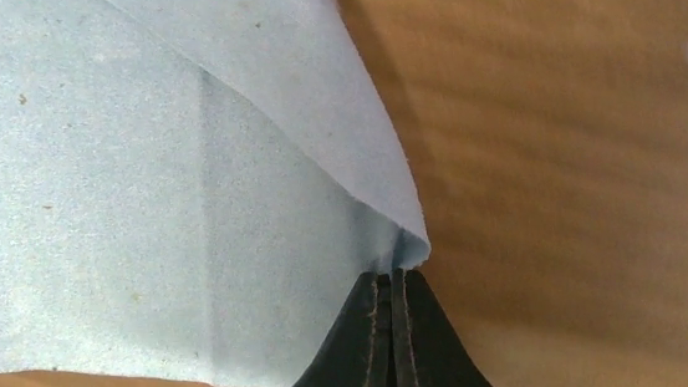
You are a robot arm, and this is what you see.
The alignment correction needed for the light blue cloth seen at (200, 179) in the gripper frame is 3.6 cm to the left and 2.4 cm up.
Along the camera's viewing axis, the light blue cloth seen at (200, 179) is 9.1 cm out.
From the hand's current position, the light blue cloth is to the left.
